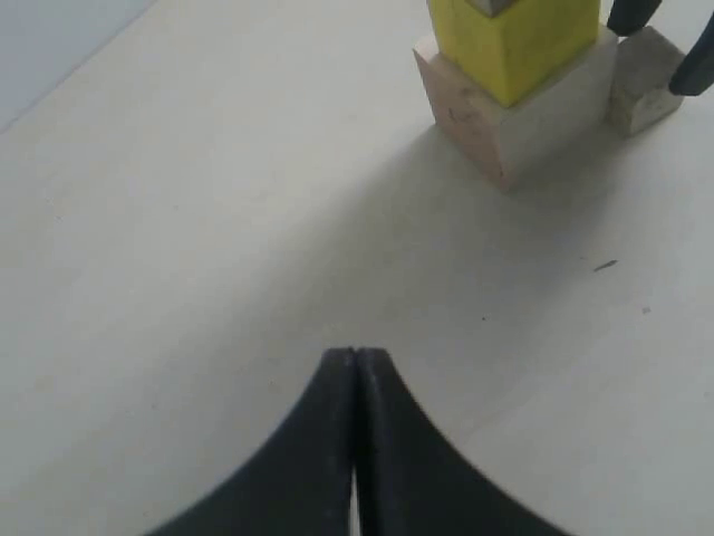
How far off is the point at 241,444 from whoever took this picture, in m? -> 0.35 m
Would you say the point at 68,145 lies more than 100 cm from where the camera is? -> nope
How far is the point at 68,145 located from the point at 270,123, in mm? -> 214 mm
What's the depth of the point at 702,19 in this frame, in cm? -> 36 cm
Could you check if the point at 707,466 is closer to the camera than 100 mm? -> nope
